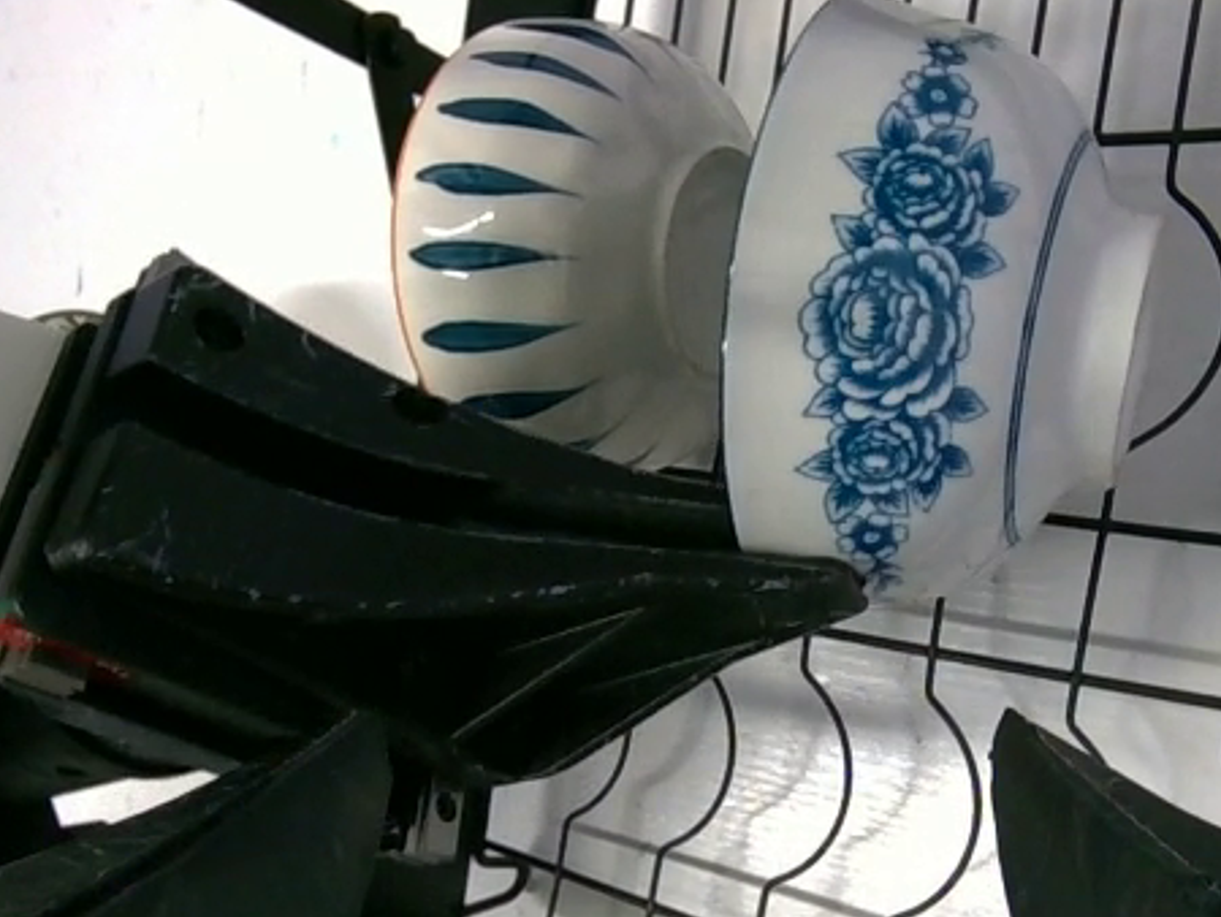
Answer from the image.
Q1. 2 inches wide hole, the floral bowl at (937, 267) pass or not
Return a boolean.
A1. false

Q2. Please estimate the real-world length of the floral bowl at (937, 267), taking its longest visible dimension. Use inches.
A2. around 3.9 inches

Q3. In this picture, how far from the camera is the floral bowl at (937, 267)? Use inches.
A3. around 6.8 inches

